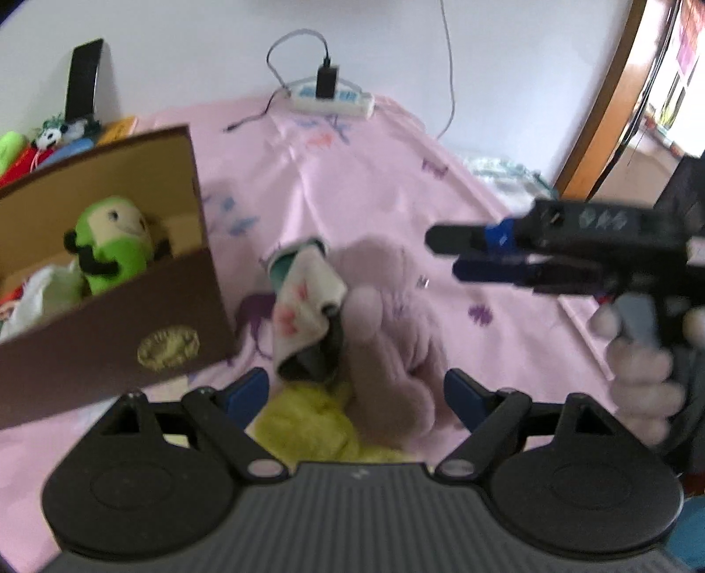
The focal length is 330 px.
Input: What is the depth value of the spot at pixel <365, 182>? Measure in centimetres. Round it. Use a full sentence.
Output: The camera is separated from the spot at pixel <365, 182> by 41 centimeters.
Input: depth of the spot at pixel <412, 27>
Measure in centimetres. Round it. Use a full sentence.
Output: The spot at pixel <412, 27> has a depth from the camera of 55 centimeters.
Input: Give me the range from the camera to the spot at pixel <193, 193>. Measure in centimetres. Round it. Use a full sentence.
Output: In this image, the depth of the spot at pixel <193, 193> is roughly 30 centimeters.
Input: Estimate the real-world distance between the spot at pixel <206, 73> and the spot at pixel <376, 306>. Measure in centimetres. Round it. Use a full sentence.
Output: A straight line from the spot at pixel <206, 73> to the spot at pixel <376, 306> would be 60 centimeters long.
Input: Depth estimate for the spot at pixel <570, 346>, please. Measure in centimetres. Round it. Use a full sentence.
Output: From where the picture was taken, the spot at pixel <570, 346> is about 28 centimeters away.
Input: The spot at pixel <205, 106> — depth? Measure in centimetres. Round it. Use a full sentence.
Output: Relative to the camera, the spot at pixel <205, 106> sits at a depth of 52 centimeters.
